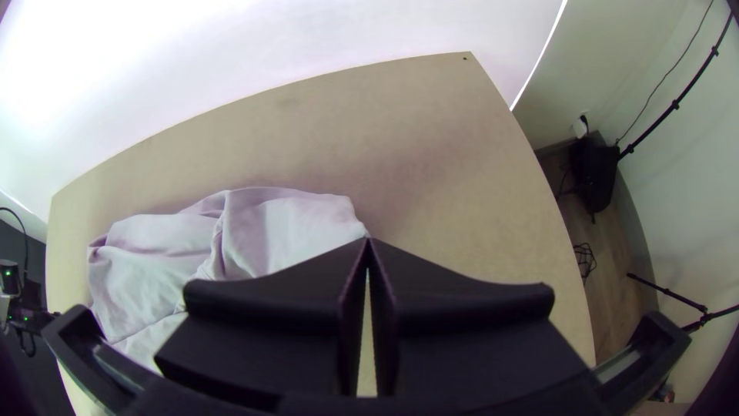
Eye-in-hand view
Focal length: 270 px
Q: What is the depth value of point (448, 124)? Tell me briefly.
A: Measured from the camera, point (448, 124) is 33.5 cm away.
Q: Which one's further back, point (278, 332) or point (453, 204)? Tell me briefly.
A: Comparing point (453, 204) and point (278, 332), the more distant object is point (453, 204).
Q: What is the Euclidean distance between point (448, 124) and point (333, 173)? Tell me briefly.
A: The direct distance between point (448, 124) and point (333, 173) works out to 16.2 cm.
